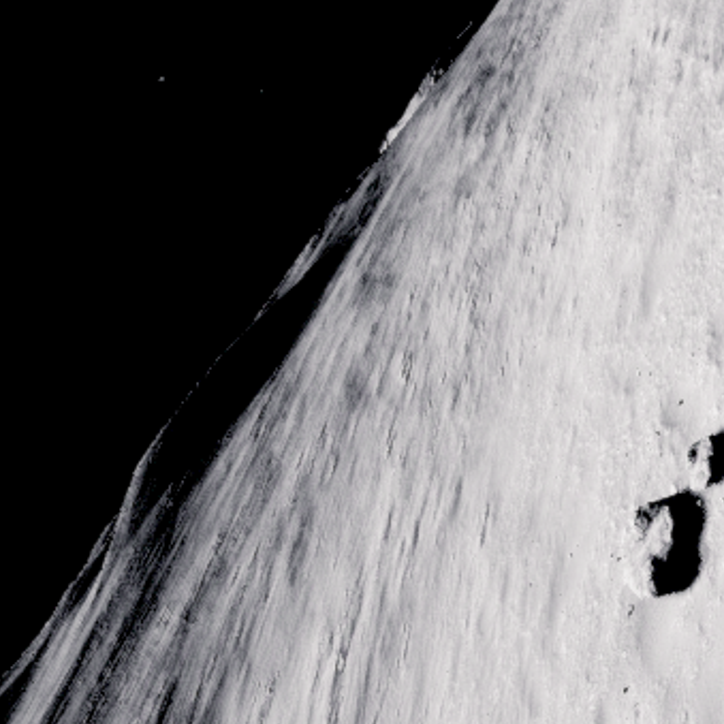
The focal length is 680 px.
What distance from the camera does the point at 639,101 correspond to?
13.1 m

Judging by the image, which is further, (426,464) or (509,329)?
(426,464)

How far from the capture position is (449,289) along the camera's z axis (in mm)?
25986

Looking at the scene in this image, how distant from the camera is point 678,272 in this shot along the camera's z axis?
8903 millimetres

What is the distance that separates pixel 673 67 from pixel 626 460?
7414 millimetres

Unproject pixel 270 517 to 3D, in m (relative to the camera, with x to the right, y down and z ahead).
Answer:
(-5.28, 8.55, 41.15)

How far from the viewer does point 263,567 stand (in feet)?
122

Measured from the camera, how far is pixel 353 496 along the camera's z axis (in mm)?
27500

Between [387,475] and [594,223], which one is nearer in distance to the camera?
[594,223]

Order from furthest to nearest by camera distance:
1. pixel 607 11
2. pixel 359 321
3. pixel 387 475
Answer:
pixel 359 321 > pixel 387 475 > pixel 607 11

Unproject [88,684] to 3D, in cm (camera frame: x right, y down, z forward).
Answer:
(-2465, 2821, 6678)

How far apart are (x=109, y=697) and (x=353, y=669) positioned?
45.7 m

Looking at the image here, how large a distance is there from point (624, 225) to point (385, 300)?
28.1m

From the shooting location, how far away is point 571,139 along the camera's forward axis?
58.1ft

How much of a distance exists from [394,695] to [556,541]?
7691mm

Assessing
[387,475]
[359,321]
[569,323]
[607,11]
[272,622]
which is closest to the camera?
[569,323]

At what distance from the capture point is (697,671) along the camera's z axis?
650cm

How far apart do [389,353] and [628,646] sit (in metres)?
24.5

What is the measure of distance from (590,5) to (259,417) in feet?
172

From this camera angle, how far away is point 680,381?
319 inches

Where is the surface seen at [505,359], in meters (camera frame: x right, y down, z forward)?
(3.36, -0.17, 16.36)

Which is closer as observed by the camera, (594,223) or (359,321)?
(594,223)

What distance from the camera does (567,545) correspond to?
33.0 ft
